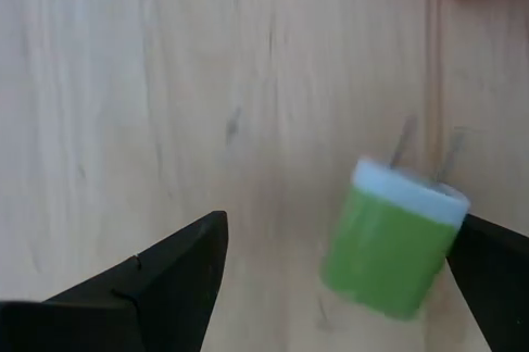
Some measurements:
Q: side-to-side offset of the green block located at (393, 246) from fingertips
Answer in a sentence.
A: Lining my fingers up with the green block located at (393, 246) takes a sideways move of 1.3 centimeters to the right.
